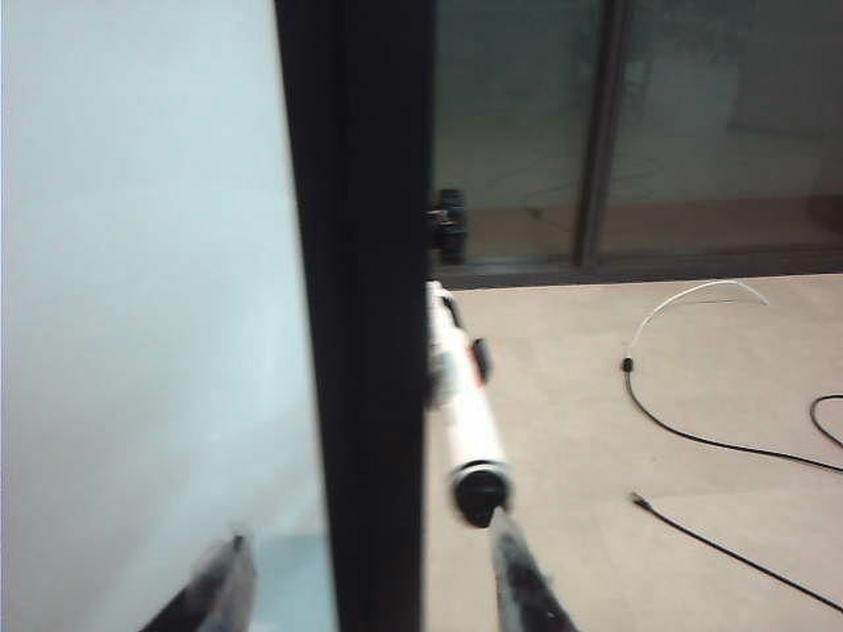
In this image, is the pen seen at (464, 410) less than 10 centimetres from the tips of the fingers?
yep

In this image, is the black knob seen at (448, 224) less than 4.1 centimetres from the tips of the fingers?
nope

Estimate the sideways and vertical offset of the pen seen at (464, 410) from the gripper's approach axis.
right 1.8 centimetres and down 3.2 centimetres

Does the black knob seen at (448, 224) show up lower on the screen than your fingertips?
nope

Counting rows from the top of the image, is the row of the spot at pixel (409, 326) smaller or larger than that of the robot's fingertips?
smaller

